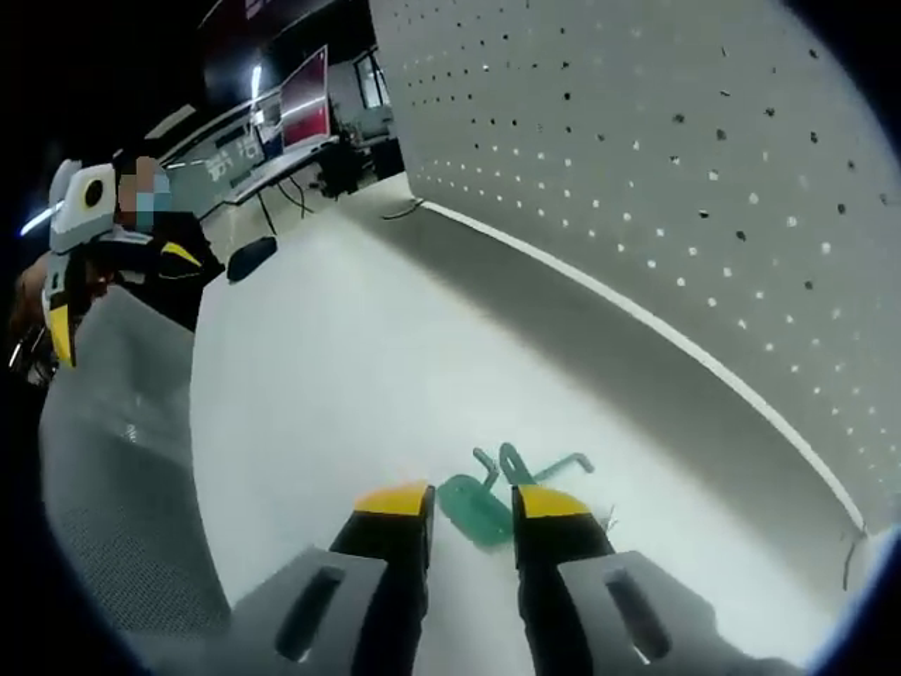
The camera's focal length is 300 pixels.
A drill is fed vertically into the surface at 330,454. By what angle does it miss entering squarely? 0 degrees
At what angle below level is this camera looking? 47 degrees
